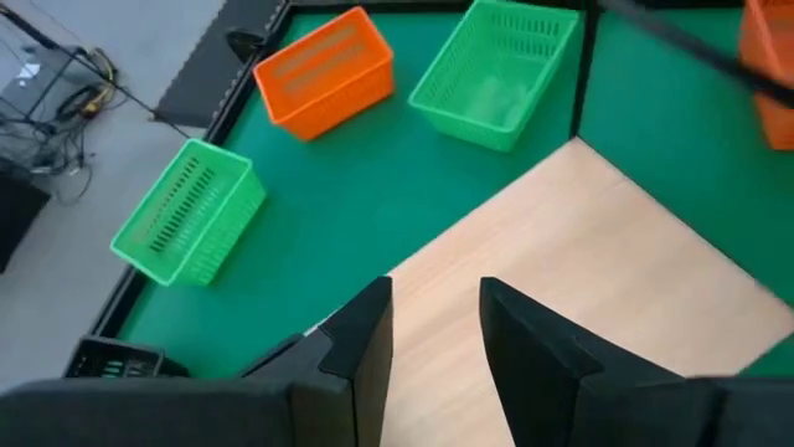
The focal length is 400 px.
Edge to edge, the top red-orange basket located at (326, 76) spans 152 mm.
